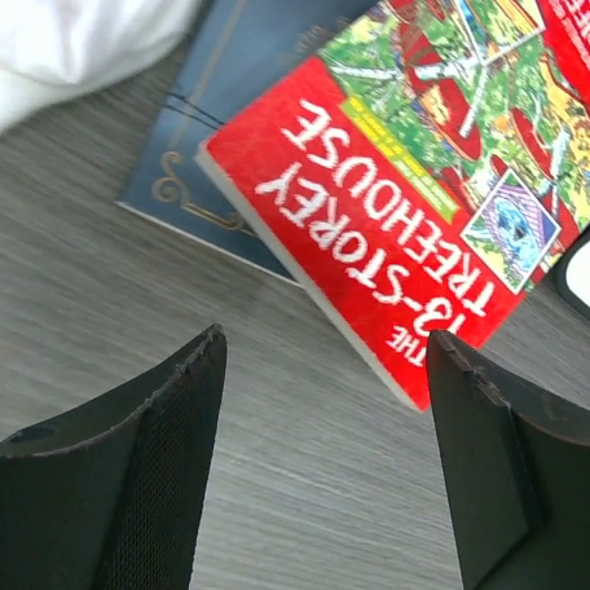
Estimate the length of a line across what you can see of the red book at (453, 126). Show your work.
Physical span ≈ 12.6 cm
Endpoints: (363, 16), (559, 253)
Span in pixels = √((559 - 363)² + (253 - 16)²) = 308 px
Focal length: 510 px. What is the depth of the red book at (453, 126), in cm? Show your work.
Depth = focal length × physical span / span in pixels = 510 × 12.6 / 308 = 20.9 cm
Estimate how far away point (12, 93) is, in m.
0.150
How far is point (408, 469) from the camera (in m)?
0.244
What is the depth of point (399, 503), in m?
0.243
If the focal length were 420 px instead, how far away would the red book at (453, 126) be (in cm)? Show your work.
Depth = focal length × physical span / span in pixels = 420 × 12.6 / 308 = 17.2 cm
